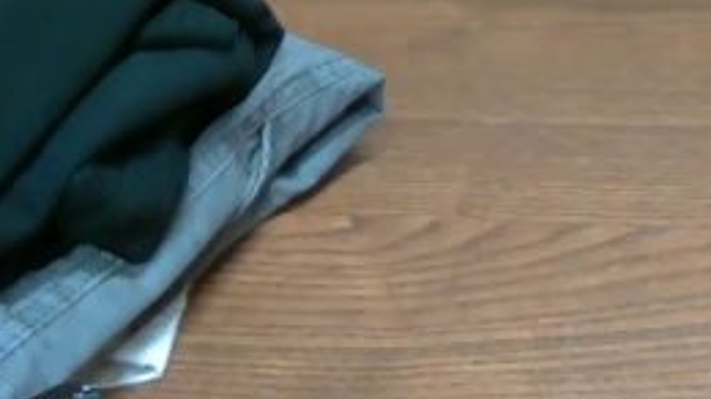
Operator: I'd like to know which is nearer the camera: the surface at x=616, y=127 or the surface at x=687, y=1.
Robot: The surface at x=616, y=127
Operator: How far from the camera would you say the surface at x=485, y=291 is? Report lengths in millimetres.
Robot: Around 365 mm
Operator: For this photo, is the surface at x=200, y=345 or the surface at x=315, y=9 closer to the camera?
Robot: The surface at x=200, y=345
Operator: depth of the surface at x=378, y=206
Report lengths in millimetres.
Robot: Around 419 mm
